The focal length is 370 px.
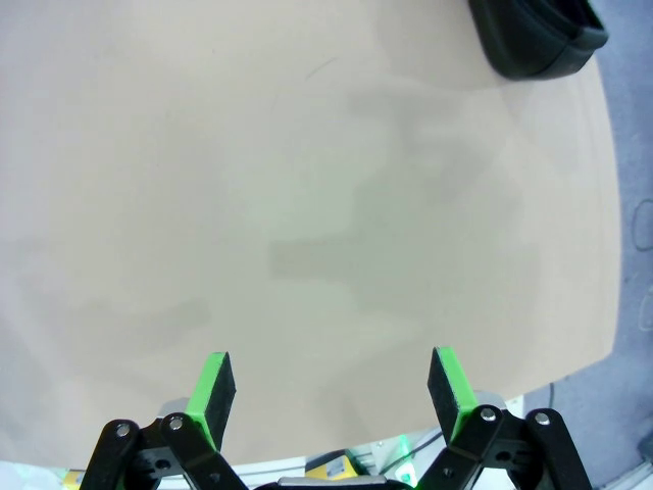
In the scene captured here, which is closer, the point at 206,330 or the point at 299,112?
the point at 299,112

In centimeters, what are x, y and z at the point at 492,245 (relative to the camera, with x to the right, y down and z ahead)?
(13.6, -0.6, 28.5)

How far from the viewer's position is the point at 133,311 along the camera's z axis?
11.49 inches

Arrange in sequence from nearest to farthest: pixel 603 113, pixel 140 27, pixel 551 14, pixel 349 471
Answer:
1. pixel 551 14
2. pixel 140 27
3. pixel 603 113
4. pixel 349 471

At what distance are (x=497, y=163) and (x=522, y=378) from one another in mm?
212

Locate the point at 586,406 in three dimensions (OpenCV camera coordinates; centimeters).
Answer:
(130.4, 77.3, 142.3)

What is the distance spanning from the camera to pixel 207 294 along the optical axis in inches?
11.38

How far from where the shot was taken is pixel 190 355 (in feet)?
0.996

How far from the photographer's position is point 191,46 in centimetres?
23.9

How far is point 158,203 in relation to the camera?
0.269 metres

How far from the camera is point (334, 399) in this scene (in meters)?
0.318

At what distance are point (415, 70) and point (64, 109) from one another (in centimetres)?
29.1

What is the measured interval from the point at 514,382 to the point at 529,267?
0.395ft

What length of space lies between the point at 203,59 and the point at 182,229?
13.2 centimetres

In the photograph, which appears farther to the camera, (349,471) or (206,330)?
(349,471)

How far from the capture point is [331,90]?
25.2 centimetres

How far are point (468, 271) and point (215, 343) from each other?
0.724ft

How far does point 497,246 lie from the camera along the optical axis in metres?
0.285

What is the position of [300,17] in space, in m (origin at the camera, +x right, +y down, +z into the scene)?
(-0.019, -0.174, 0.236)

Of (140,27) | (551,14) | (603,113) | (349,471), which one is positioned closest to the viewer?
(551,14)

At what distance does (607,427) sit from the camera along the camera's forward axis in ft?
4.871

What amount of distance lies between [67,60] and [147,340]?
26.1 centimetres

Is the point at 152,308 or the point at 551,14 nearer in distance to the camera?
the point at 551,14
